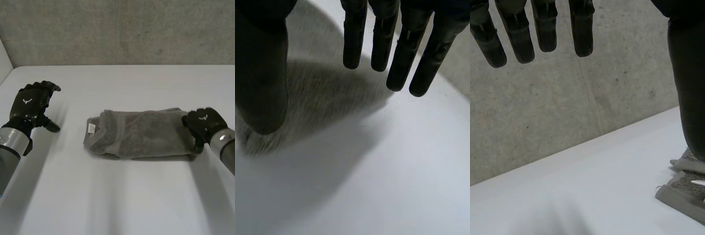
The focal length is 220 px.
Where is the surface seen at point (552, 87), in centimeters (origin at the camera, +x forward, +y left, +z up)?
(64.0, 10.3, 8.6)

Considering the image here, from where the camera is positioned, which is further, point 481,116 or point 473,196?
point 481,116

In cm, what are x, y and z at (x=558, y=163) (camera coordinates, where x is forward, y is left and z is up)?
(54.4, 7.2, -11.5)

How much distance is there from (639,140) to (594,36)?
0.352 metres

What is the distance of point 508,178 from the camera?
1.804 feet

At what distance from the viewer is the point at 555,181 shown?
44.1 centimetres

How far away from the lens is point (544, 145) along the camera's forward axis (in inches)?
25.14

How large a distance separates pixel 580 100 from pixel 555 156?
182 millimetres

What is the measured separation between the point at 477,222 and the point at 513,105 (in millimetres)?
328

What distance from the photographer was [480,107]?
1.914 feet

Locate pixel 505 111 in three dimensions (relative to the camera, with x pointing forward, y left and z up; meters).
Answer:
(0.603, 0.226, 0.017)

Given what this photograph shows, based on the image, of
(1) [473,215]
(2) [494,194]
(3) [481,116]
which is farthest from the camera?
(3) [481,116]

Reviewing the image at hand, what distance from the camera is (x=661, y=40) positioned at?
74.8cm

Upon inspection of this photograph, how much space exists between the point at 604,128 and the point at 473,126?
37.4cm

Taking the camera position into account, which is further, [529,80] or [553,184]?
[529,80]

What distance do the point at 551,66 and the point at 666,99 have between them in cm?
41.0

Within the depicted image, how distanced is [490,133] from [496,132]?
0.048 ft

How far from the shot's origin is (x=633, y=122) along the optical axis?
2.382 feet

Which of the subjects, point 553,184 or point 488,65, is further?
point 488,65

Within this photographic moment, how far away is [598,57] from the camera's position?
2.233 feet

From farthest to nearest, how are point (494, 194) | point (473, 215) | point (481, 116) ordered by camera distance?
point (481, 116), point (494, 194), point (473, 215)

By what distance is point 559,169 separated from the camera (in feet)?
1.657

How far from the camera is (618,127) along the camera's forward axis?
70.9 cm
